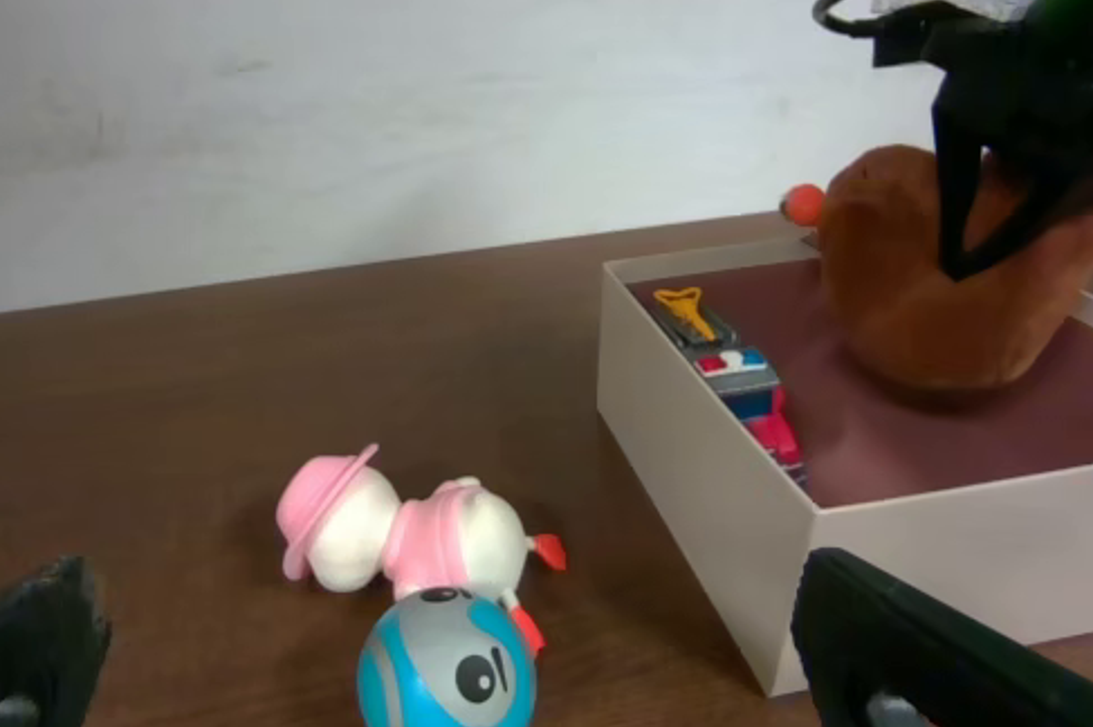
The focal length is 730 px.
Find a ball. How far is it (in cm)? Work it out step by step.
Position in the image: (445, 658)
Opposite edges: (360, 661), (533, 661)
Size in the image = 533 - 360 = 173 px
Real size ≈ 5.5 cm
Distance = focal length · real size / size in the image = 730 · 5.5 / 173 = 23.2 cm
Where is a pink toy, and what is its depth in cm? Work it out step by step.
Position in the image: (445, 541)
Opposite edges: (281, 496), (522, 568)
Size in the image = √((522 - 281)² + (568 - 496)²) = 252 px
Real size ≈ 10.4 cm
Distance = focal length · real size / size in the image = 730 · 10.4 / 252 = 30.1 cm
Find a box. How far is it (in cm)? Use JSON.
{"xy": [1033, 541], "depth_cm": 22.7}
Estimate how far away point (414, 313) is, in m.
0.546
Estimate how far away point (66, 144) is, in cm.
54.6
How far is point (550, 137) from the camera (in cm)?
61.3
